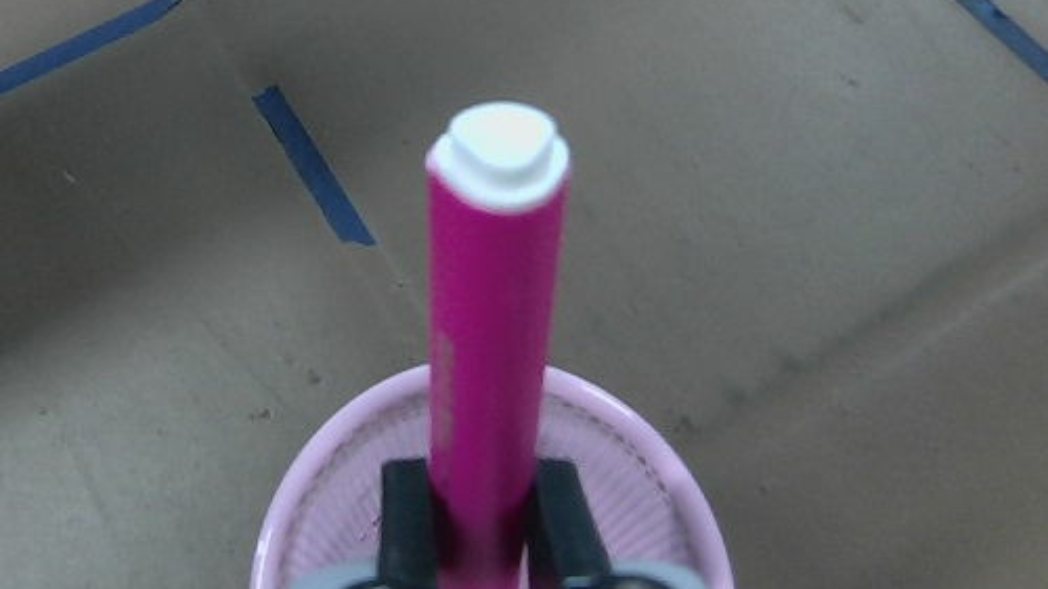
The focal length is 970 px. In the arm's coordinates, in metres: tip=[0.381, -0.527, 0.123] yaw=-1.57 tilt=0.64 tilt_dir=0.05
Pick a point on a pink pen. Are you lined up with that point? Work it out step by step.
Pink pen: at (491, 363)
Where the gripper would land if lowered straight down: (479, 530)
Error right in the picture ~ 0.002 m
Error up in the picture ~ 0.008 m
Picture right, in the arm's axes = (cos(yaw), sin(yaw)) = (cos(-1.57), sin(-1.57)) = (0.001, -1.000)
Picture up, in the arm's axes = (-sin(yaw), cos(yaw)) = (1.000, 0.001)
Move = error right * picture right + error up * picture up = 0.002 * (0.001, -1.000) + 0.008 * (1.000, 0.001) = (0.008, -0.002) m
Goal = tip + move = (0.381, -0.527) + (0.008, -0.002) = (0.389, -0.529) m
Distance to move = sqrt(0.008**2 + (-0.002)**2) = 0.008 m
Lined up (within 0.02 m)? 0.008 < 0.02, so yes
